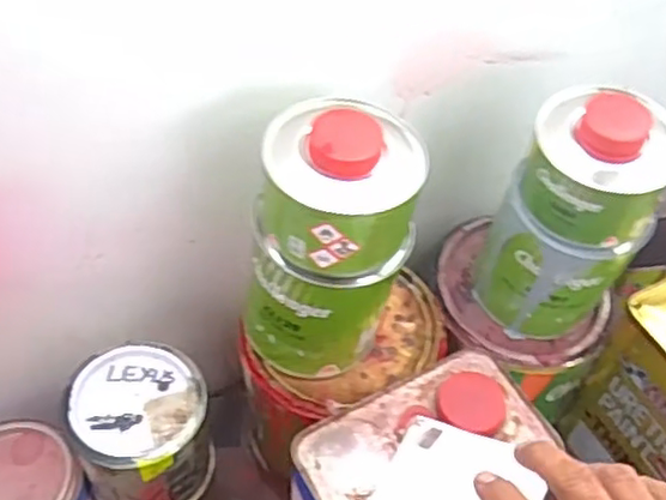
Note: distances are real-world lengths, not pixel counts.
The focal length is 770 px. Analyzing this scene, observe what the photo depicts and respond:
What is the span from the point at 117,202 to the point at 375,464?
0.855 ft

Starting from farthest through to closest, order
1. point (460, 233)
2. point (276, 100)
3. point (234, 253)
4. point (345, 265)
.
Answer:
1. point (460, 233)
2. point (234, 253)
3. point (276, 100)
4. point (345, 265)

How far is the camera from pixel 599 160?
52.7cm

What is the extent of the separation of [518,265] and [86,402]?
341 millimetres

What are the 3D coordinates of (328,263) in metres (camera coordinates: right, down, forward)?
(-0.003, 0.008, 0.480)

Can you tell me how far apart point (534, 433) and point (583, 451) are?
0.21 metres

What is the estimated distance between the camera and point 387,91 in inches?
22.46

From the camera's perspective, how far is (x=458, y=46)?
1.887 feet

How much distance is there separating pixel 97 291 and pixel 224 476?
0.26 m

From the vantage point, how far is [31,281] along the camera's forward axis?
1.951 feet

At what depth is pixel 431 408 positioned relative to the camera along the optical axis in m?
0.53

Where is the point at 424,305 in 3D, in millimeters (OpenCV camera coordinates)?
(77, 46, 639)

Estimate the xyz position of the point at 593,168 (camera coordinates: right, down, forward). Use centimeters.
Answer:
(18.2, -5.7, 53.3)

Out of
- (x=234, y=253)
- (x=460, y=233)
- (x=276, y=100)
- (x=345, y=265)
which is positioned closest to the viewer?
(x=345, y=265)

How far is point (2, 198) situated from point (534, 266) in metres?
0.39

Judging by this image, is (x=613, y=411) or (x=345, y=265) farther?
(x=613, y=411)

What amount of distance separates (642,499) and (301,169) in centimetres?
26.0

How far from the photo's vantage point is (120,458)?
0.54 metres

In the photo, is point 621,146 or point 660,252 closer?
point 621,146

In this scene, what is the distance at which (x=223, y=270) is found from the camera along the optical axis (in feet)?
2.04

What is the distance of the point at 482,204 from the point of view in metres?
0.70

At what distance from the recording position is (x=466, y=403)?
0.53 meters

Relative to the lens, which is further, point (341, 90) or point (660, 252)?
point (660, 252)
